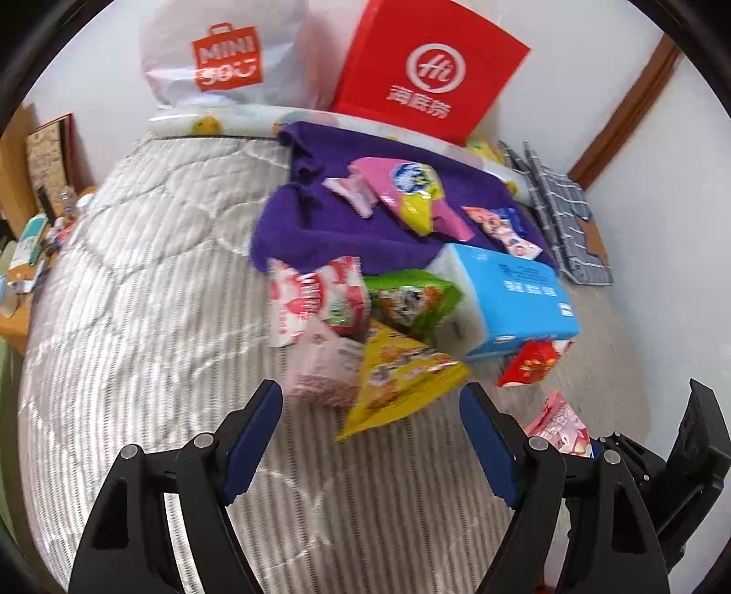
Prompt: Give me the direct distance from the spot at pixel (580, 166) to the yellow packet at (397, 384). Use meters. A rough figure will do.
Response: 0.84

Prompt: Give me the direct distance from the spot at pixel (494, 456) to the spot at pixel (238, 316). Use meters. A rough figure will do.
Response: 0.17

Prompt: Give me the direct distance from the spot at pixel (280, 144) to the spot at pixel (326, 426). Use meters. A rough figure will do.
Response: 0.33

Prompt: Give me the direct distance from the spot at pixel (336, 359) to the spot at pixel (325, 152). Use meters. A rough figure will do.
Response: 0.27

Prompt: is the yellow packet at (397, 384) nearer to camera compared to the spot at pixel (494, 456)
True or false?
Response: false

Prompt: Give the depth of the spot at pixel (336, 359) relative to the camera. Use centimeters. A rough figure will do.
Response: 17

